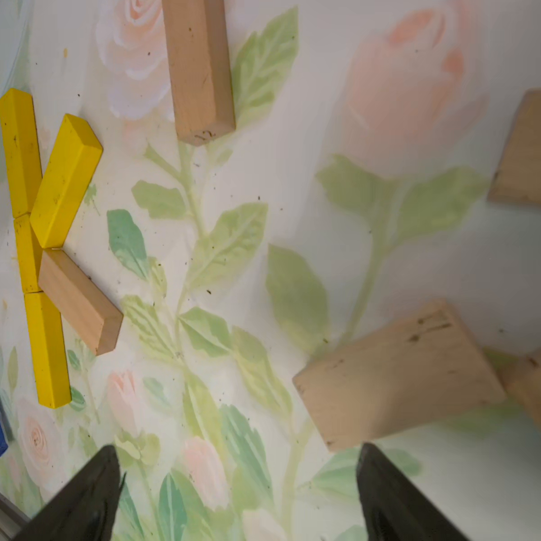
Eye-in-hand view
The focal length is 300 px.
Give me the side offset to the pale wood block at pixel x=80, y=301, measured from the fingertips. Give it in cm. Left: 11.0 centimeters
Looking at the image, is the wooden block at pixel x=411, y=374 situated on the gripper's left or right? Right
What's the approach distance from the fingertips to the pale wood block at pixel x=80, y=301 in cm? 12.0 centimeters
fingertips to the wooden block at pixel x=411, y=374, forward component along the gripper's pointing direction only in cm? 1.5 centimeters
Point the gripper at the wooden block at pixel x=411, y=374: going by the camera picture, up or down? Up
